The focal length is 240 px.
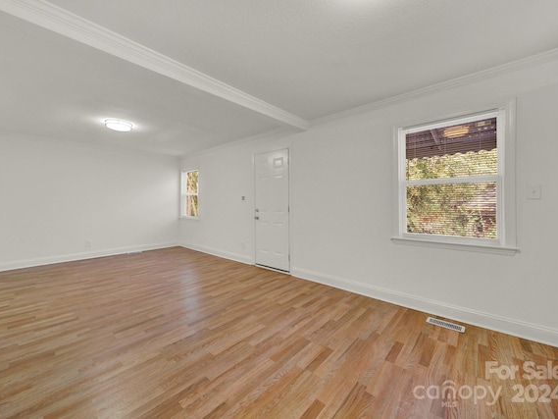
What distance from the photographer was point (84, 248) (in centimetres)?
514

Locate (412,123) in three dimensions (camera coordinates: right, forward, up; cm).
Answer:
(154, 286, 100)

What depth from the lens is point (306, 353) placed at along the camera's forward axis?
201cm

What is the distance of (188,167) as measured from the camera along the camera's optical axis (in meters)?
6.39

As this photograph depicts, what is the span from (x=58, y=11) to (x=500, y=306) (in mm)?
4284

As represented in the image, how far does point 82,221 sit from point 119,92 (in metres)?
3.73

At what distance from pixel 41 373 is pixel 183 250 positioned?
174 inches

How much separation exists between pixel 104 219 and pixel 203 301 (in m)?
3.96

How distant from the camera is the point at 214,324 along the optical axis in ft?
8.04

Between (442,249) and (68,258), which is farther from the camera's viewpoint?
(68,258)

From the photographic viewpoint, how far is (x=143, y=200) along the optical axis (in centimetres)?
603

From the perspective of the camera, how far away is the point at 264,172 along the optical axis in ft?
14.8

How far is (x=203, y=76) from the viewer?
2409mm

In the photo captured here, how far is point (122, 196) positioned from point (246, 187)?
3170 mm

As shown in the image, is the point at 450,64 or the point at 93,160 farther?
the point at 93,160

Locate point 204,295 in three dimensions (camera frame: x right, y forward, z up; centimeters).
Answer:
(-99, 318, -114)

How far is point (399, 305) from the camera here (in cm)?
294

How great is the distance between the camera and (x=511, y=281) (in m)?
2.34

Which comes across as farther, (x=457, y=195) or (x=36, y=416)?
(x=457, y=195)

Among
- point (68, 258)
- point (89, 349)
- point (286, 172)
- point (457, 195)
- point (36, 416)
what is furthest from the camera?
point (68, 258)

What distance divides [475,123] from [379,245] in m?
1.66

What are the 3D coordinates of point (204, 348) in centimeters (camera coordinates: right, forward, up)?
(-64, 205, -118)

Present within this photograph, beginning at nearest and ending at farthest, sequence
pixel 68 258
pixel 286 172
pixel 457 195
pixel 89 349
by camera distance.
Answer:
pixel 89 349, pixel 457 195, pixel 286 172, pixel 68 258
